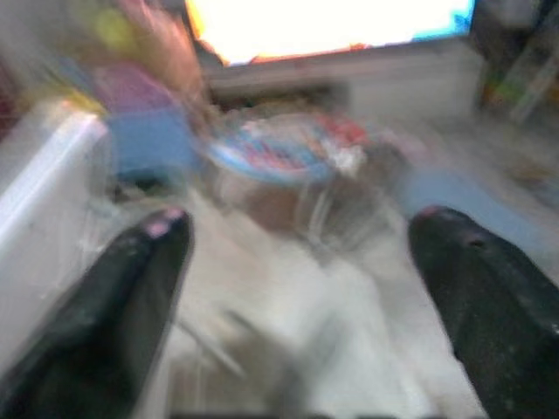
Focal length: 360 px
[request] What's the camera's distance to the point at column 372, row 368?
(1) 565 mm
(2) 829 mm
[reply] 2
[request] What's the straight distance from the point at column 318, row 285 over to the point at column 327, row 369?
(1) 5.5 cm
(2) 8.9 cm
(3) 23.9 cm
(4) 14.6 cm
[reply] 3
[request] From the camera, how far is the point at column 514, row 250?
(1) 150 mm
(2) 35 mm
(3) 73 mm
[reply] 3
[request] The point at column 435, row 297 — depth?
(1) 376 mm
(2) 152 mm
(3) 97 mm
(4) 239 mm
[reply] 3
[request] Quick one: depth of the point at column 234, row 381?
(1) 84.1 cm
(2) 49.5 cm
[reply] 1
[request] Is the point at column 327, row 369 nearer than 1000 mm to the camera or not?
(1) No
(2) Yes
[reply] 2
